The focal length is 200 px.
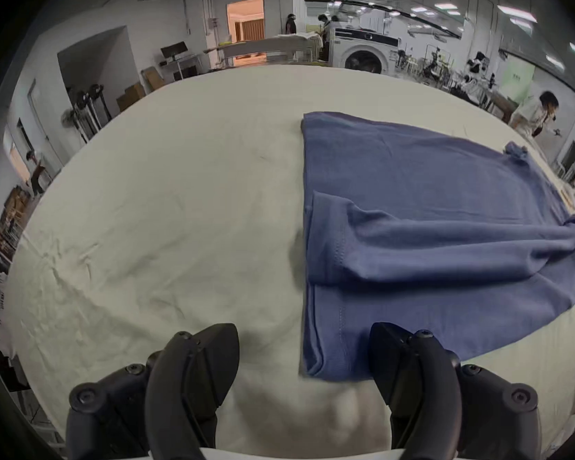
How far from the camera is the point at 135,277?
0.413 ft

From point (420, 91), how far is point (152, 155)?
0.75 m

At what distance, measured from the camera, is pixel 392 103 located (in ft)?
1.00

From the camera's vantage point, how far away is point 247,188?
0.557 feet

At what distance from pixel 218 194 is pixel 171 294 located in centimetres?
9.4

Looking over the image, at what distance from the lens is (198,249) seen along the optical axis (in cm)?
13.7

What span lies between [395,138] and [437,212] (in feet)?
0.41

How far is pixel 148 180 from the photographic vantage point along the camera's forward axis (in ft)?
0.65

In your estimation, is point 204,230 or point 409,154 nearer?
point 204,230

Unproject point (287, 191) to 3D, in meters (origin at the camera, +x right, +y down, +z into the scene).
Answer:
(0.000, -0.033, 0.163)

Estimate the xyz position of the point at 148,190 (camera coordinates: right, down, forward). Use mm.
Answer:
(-159, -46, 186)

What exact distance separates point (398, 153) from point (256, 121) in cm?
19.4

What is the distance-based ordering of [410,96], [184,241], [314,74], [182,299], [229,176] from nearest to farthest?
1. [182,299]
2. [184,241]
3. [229,176]
4. [410,96]
5. [314,74]

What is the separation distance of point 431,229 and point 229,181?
7.18 inches

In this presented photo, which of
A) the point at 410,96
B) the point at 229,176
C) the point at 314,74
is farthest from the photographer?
the point at 314,74

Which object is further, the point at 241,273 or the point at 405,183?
the point at 405,183

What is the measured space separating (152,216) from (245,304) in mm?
129

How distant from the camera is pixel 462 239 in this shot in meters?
0.12

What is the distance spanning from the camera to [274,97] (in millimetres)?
322

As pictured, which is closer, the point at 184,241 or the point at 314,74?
the point at 184,241

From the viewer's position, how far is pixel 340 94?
32.7cm

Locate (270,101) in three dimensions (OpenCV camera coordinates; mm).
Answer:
(-34, -232, 307)

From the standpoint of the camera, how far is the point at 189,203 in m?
0.17
